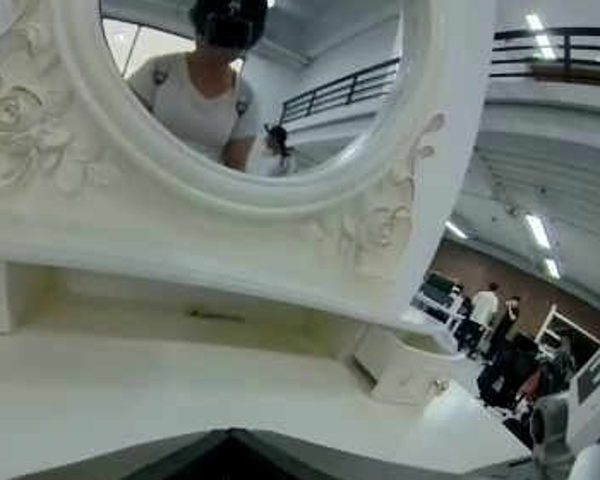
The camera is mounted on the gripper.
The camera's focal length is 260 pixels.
From where the camera stands, is the point at [0, 374] or the point at [348, 228] closer? Return JSON.
=> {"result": "point at [0, 374]"}
Looking at this photo, what's the depth of the point at [189, 192] in inches? Return JSON.
=> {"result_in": 10.8}
Q: distance between the point at [396, 198] and the point at [189, 192] in inches? Return JSON.
=> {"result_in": 12.8}
